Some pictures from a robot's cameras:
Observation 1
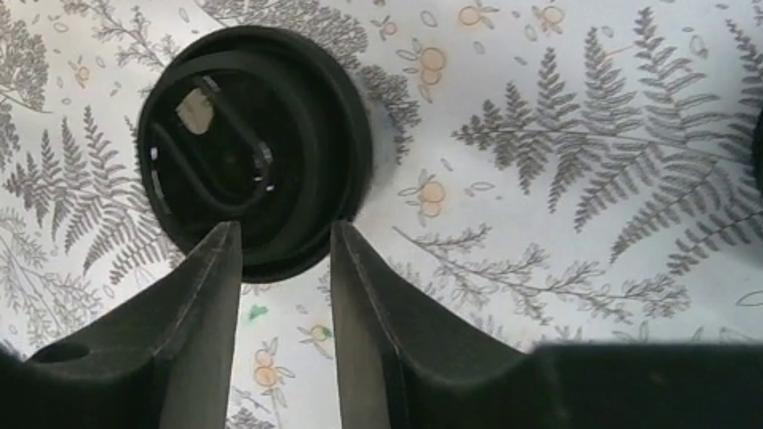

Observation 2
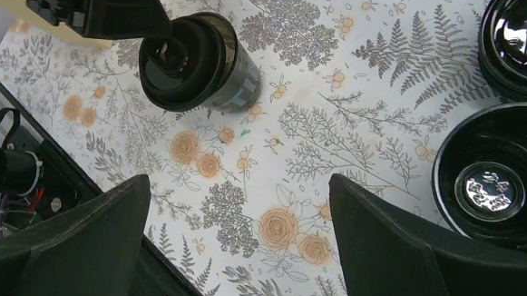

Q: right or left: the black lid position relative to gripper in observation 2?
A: Left
